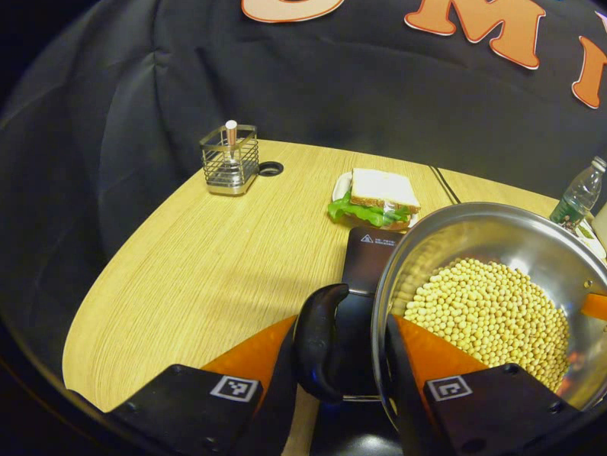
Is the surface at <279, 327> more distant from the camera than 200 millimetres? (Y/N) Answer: N.
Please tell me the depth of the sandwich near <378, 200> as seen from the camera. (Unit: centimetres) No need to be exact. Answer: It's about 32 centimetres away.
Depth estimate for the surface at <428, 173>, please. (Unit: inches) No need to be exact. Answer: Close to 20 inches.
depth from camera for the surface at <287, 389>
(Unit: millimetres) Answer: Looks like 71 millimetres.
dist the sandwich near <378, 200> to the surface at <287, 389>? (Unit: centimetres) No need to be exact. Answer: Straight line: 30 centimetres.
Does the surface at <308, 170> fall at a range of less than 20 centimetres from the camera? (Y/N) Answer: N.
